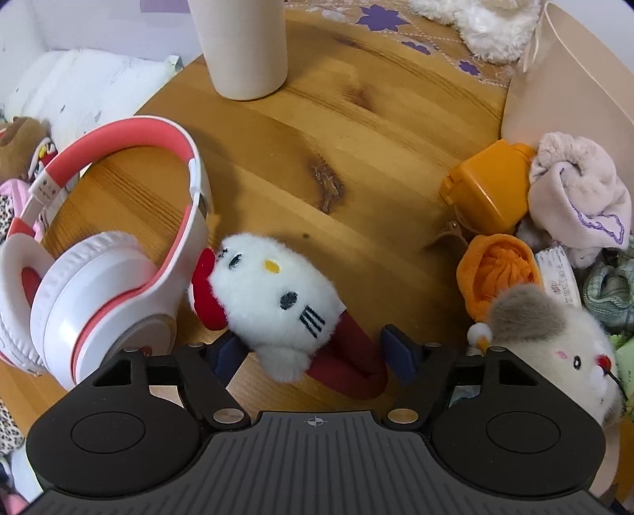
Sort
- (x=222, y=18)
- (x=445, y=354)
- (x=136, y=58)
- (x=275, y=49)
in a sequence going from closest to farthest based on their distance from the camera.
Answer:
(x=445, y=354) < (x=222, y=18) < (x=275, y=49) < (x=136, y=58)

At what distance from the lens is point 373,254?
17.1 cm

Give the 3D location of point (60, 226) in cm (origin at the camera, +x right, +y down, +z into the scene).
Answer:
(-21.2, -3.0, 17.9)

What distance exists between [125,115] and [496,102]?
0.357 metres

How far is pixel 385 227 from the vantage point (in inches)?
6.97

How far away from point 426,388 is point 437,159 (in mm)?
174

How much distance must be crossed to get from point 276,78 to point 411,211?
14.7 centimetres

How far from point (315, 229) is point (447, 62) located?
0.778 ft

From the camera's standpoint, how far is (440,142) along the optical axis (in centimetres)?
19.8

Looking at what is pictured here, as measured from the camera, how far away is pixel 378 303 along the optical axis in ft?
0.535

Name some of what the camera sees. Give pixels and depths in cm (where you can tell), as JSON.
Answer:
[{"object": "beige bin", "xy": [571, 79]}, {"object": "white cat plush", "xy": [277, 301]}, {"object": "wooden worktop", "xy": [356, 166], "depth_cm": 19.1}, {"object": "pink-and-white headphones", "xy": [103, 253]}]

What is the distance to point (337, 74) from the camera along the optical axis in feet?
0.727

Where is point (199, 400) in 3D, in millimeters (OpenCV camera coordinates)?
(-29, 35, 66)

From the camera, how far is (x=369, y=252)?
172 millimetres

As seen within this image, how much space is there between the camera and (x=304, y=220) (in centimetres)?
18.1

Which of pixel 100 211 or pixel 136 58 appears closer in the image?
pixel 100 211

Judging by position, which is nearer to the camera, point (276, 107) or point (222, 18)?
point (222, 18)

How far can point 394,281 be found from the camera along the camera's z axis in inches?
6.57
